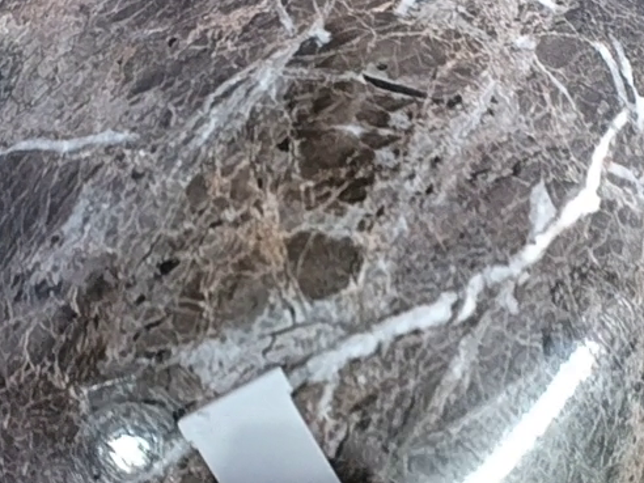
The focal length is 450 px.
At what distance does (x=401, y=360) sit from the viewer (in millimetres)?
100

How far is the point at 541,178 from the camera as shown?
0.361 feet

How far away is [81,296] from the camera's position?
9.6 cm

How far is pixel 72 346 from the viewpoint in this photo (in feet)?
0.307

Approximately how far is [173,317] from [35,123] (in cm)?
6.6

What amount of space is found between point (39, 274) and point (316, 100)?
0.266ft

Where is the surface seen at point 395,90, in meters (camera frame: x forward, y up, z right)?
(0.110, 0.039, 0.019)

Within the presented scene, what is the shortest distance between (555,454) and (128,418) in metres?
0.109

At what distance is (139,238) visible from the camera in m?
0.099

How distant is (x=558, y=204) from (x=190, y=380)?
0.338ft

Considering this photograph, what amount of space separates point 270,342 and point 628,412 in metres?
0.104

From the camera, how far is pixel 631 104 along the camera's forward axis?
0.118 m

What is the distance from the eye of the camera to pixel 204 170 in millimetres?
103

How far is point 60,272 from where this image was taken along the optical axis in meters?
0.096

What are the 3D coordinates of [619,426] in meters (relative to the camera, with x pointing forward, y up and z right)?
(0.102, -0.051, 0.086)

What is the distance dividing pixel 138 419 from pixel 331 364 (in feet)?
0.155

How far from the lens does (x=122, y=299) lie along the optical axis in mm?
96

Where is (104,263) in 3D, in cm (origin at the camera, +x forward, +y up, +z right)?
(9.7, -0.5, -5.1)
